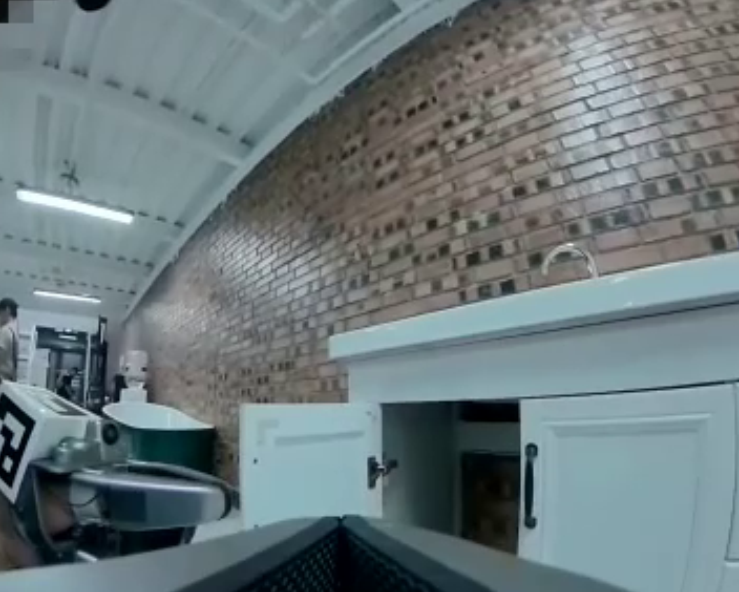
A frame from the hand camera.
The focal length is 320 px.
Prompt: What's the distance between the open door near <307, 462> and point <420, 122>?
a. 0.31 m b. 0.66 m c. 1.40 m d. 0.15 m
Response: c. 1.40 m

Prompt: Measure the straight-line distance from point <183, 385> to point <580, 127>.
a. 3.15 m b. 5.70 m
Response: a. 3.15 m

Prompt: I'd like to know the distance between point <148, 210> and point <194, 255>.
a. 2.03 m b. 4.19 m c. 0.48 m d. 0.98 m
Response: d. 0.98 m

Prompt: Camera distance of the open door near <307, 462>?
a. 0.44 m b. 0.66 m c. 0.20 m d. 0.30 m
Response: a. 0.44 m

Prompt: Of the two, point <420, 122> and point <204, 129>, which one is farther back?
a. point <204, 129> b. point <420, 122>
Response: a. point <204, 129>

